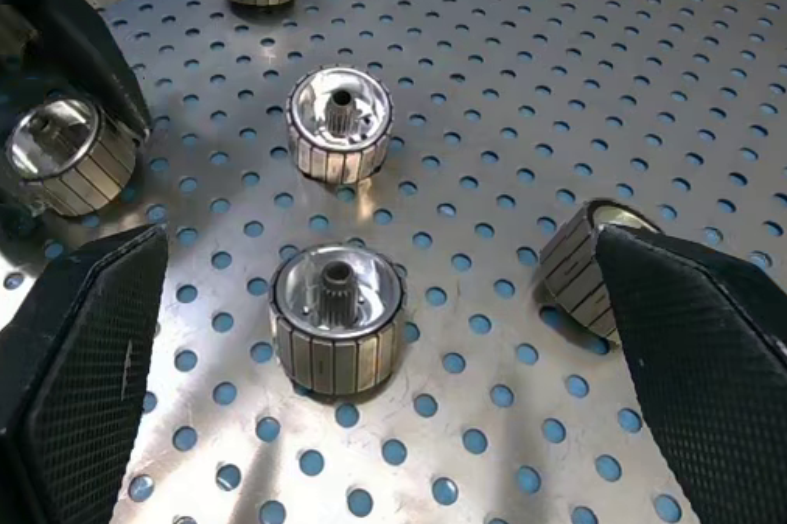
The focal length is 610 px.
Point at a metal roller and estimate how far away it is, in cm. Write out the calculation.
Location: (336, 302)
Endpoints: (338, 246), (338, 394)
Size in pixels = 394 - 246 = 148 px
Physical size ≈ 3.9 cm
Distance from the camera = focal length * physical size / size in pixels = 610 * 3.9 / 148 = 16.1 cm
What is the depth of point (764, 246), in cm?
19.9
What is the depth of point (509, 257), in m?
0.197
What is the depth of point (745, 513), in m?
0.066
